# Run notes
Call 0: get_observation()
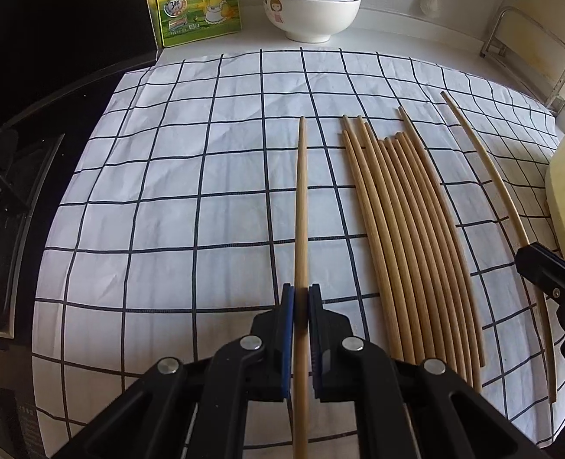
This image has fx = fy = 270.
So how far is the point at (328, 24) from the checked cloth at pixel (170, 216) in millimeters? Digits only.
300
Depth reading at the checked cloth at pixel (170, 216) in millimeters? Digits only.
165
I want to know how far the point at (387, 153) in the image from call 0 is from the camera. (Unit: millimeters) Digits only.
194
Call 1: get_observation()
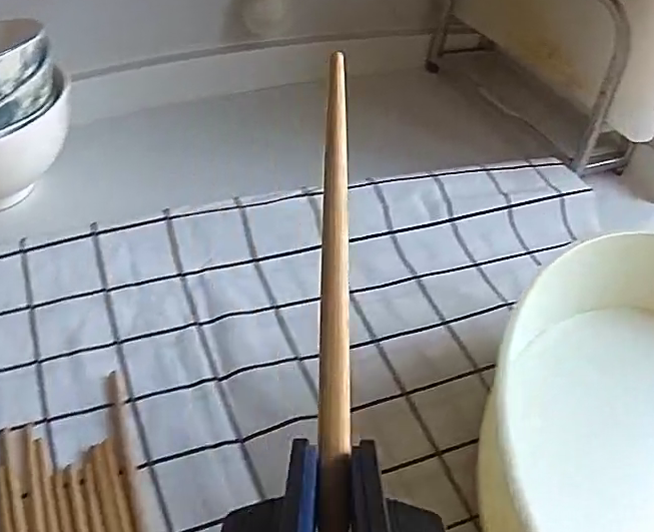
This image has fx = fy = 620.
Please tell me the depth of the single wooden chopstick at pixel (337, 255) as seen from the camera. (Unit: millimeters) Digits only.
157
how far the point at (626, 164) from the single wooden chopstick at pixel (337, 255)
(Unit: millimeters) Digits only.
465
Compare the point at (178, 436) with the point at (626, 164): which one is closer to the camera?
point at (178, 436)
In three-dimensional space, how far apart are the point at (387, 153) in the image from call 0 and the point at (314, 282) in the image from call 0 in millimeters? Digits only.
121
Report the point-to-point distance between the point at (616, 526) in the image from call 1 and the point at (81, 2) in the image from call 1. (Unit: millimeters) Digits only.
499
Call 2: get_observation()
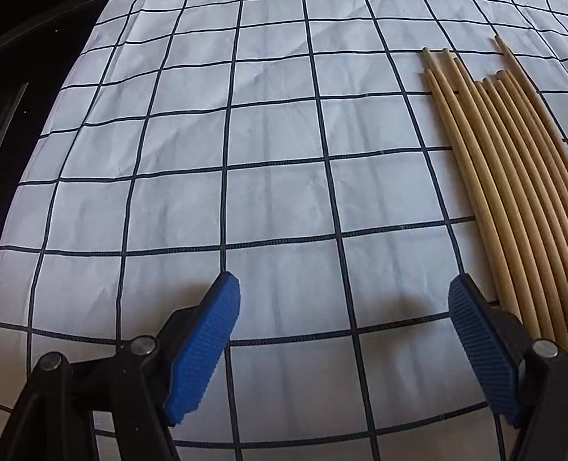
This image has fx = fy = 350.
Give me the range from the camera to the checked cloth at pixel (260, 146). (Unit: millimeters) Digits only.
159
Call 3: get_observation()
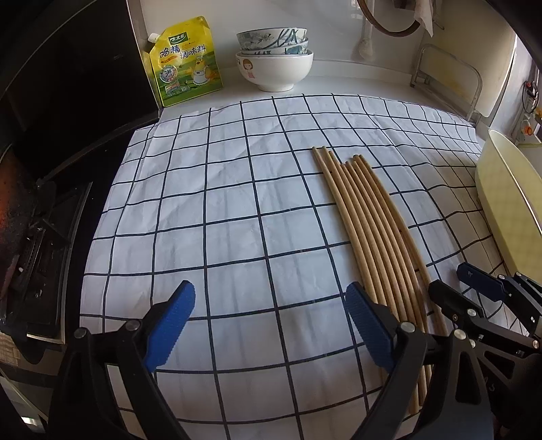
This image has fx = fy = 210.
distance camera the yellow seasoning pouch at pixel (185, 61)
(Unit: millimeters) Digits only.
271
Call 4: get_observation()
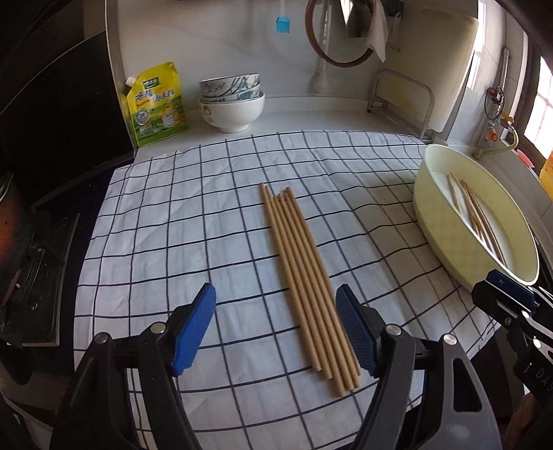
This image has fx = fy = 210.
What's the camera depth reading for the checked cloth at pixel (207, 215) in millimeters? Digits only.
250
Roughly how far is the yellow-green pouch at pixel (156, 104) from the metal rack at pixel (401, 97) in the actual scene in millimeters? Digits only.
614
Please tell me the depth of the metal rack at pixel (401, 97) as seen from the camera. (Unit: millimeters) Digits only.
416
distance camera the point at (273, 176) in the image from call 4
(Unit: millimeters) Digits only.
300
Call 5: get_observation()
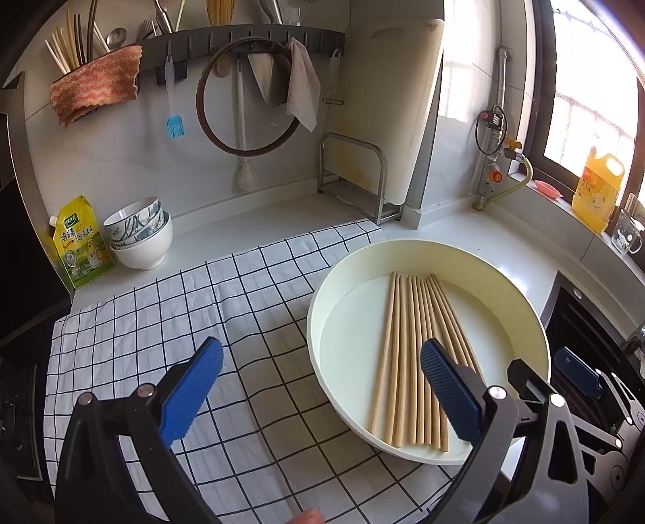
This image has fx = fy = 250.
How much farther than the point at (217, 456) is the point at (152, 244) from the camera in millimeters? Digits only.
165
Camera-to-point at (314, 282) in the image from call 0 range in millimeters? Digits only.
147
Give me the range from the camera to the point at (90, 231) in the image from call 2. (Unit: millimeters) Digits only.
146
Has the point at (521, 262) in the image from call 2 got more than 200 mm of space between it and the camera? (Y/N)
N
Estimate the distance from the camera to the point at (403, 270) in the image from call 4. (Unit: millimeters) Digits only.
202
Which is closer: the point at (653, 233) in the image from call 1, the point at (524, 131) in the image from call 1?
point at (653, 233) in the image from call 1
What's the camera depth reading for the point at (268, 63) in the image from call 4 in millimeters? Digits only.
380
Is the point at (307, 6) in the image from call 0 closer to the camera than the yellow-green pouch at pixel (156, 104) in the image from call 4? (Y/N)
Y
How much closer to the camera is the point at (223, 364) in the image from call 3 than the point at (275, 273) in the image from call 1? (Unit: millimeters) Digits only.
262
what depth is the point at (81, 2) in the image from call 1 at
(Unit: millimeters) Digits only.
424
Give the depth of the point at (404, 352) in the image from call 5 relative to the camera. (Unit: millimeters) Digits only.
254
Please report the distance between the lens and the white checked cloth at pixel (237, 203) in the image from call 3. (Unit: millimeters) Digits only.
178
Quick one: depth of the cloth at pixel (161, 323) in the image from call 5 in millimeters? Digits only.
299
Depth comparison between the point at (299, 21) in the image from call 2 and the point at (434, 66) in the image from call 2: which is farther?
point at (299, 21) in the image from call 2
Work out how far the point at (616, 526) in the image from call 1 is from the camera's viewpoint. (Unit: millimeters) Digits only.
248
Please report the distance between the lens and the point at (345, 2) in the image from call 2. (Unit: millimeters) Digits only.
207
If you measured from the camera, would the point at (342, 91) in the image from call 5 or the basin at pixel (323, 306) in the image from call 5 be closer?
basin at pixel (323, 306) in the image from call 5
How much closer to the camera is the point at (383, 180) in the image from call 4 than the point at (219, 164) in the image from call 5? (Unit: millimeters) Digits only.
144
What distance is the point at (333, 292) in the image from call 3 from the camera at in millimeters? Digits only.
135
